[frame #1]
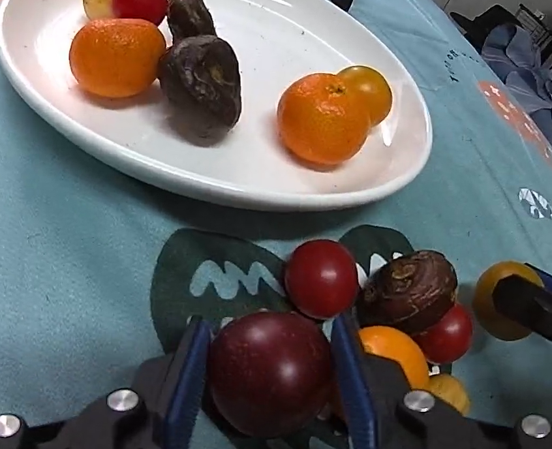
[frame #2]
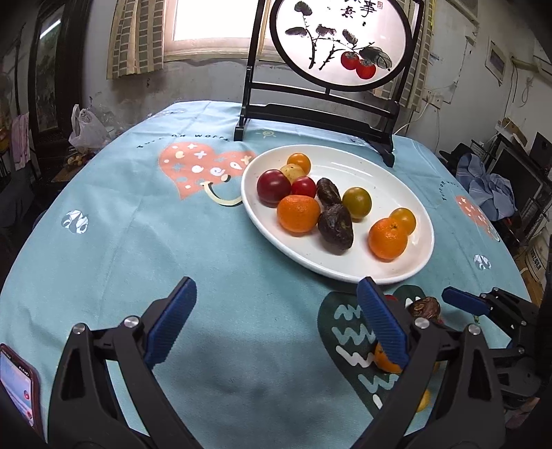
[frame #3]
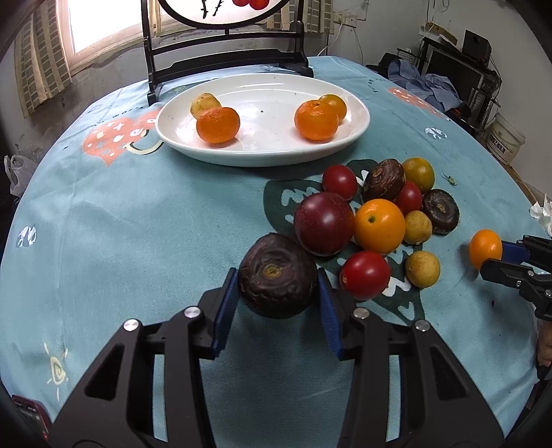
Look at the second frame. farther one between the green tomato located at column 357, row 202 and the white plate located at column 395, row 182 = the white plate
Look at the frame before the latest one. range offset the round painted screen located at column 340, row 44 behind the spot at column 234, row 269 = 12.7 cm
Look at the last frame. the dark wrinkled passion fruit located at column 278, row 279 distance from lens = 10.4 cm
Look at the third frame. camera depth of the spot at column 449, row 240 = 14.7 cm
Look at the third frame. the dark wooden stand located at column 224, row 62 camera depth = 36.5 cm
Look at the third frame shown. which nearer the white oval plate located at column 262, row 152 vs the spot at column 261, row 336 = the spot at column 261, row 336
